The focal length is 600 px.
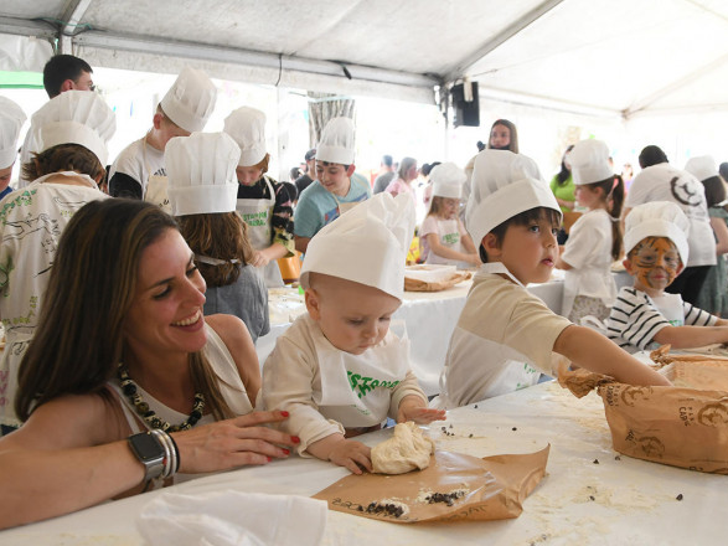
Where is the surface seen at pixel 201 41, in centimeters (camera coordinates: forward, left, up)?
(550, 146, 208)

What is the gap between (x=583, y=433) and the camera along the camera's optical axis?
1.50 meters

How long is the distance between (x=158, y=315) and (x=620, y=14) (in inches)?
272

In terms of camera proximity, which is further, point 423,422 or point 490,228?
point 490,228

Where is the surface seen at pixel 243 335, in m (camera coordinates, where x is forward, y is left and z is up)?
(1.65, 0.33, -0.17)

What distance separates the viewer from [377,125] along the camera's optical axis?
12.1m

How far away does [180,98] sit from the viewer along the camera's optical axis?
318 cm

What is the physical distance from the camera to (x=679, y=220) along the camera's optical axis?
2868mm

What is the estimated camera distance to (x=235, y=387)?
1.53 m

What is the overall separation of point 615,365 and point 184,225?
68.4 inches

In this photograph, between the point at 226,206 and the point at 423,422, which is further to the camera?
the point at 226,206

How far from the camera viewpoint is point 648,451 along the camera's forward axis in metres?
1.30

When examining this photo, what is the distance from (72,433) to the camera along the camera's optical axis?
1.20 m

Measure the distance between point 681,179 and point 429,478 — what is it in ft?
12.1

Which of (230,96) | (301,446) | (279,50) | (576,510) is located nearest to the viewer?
(576,510)

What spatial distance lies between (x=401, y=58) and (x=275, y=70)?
1614 mm

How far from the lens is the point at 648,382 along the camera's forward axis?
146cm

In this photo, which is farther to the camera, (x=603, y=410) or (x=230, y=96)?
(x=230, y=96)

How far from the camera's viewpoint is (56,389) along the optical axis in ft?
4.08

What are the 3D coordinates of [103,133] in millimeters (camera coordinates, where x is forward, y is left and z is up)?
(2923, 1234, 662)

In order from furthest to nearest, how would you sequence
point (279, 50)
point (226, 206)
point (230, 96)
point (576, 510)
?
1. point (230, 96)
2. point (279, 50)
3. point (226, 206)
4. point (576, 510)

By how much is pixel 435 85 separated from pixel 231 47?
9.34 ft

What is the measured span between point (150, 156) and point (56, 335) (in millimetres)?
2212
